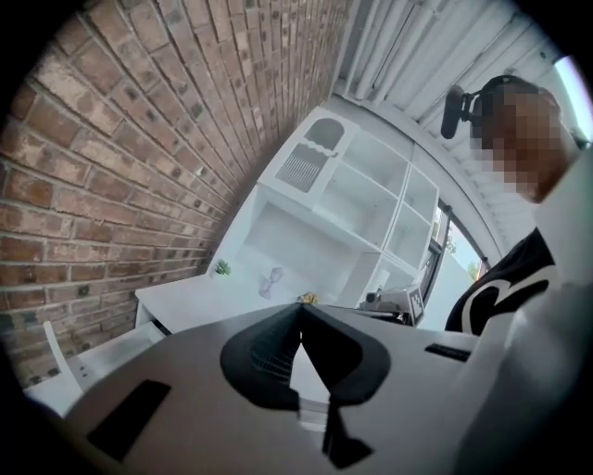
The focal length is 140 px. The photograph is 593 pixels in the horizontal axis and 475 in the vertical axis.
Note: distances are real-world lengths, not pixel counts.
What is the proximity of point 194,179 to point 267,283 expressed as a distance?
0.652 m

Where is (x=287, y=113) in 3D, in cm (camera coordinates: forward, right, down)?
(69.9, -6.4, -76.3)

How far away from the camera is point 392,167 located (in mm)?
807

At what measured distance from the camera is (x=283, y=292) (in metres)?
0.825

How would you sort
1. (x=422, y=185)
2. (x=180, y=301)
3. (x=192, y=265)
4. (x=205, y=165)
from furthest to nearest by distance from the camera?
1. (x=422, y=185)
2. (x=192, y=265)
3. (x=205, y=165)
4. (x=180, y=301)

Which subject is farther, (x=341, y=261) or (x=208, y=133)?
(x=341, y=261)

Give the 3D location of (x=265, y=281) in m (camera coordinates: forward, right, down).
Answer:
(0.822, -0.199, 0.272)

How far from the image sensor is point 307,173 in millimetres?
714

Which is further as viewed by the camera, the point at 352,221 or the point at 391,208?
the point at 352,221

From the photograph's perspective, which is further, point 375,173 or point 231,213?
point 375,173

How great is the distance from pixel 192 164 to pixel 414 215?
3.580 feet

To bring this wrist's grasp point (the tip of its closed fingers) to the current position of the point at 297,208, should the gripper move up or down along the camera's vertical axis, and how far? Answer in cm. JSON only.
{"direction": "up", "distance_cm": 19.9}

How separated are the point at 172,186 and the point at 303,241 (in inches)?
28.32

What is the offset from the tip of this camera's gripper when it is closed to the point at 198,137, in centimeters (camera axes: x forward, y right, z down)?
(22.4, -32.3, -36.9)

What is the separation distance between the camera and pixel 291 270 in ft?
2.833

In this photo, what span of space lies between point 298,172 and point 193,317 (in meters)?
0.768

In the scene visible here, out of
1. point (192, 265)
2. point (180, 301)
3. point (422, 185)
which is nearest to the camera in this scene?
point (180, 301)

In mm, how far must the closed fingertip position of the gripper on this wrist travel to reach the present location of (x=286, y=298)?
780

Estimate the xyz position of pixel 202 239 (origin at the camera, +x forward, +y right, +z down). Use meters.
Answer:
(0.649, -0.498, 0.014)

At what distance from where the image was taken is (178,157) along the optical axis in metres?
0.309

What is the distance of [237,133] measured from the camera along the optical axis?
477mm

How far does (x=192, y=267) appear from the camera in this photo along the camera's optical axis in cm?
65.7

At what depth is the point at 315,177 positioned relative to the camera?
663mm

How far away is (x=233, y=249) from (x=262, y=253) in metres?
0.185

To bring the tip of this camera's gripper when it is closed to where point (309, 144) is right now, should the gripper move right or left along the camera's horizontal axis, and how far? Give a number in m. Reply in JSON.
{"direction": "right", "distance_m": 0.054}

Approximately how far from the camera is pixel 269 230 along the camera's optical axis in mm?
883

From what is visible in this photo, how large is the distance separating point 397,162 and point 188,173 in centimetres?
112.5
